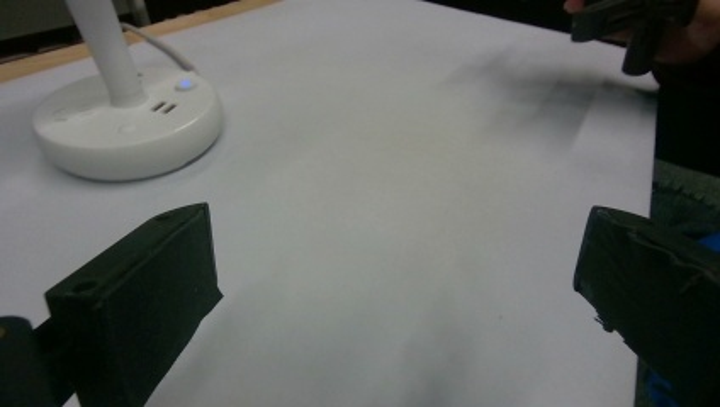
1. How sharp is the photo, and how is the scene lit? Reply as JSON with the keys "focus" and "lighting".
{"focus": "somewhat soft", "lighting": "dim and diffuse, with soft shadows"}
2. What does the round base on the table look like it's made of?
White plastic, it seems
3. Estimate depth: the spot at pixel 641,229. Give it in inches.
2.8 in
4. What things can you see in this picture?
A white round base with an upright stem and a cable on a white tabletop, two dark gripper jaws, and part of a hand near a dark object at the top right.
5. distance camera the spot at pixel 551,72
Give it in inches.
16.3 in
6. Say how much deeper the spot at pixel 618,180 sits than the slim cylindrical stem at 106,51. Give it in inches.
1.8 in
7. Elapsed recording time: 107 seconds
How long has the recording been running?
107 seconds
8. Which of these is closer to the viewer: the spot at pixel 230,56 or the small lit button at 184,87?
The small lit button at 184,87
